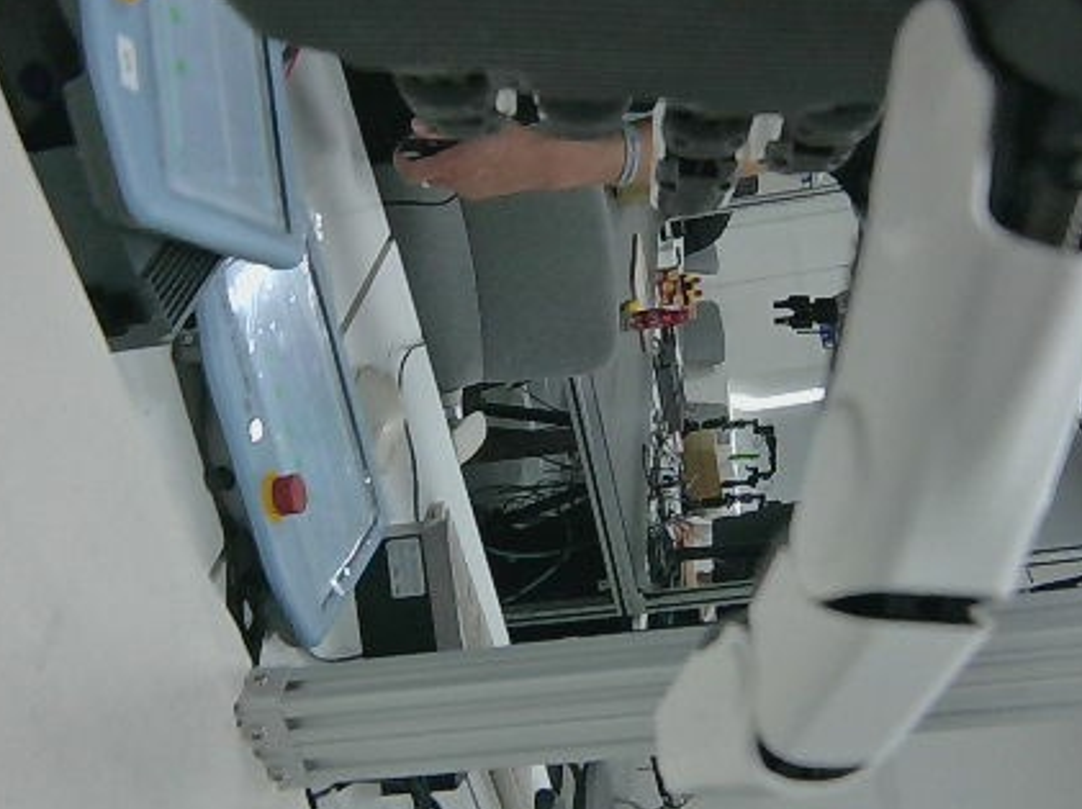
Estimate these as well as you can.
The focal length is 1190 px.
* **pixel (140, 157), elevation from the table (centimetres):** 1.8
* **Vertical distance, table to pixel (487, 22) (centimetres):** 29.0
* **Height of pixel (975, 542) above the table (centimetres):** 33.7
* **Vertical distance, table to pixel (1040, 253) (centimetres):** 33.8
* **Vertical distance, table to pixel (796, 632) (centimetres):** 30.6
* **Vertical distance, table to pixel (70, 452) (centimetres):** 0.0
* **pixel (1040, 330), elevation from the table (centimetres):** 33.9
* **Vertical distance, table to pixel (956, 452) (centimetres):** 33.4
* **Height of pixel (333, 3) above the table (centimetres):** 27.8
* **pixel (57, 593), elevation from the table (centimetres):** 0.0
